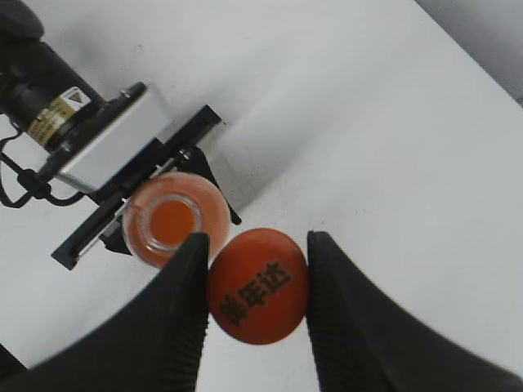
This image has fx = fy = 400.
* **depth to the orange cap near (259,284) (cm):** 10
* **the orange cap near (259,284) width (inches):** 1
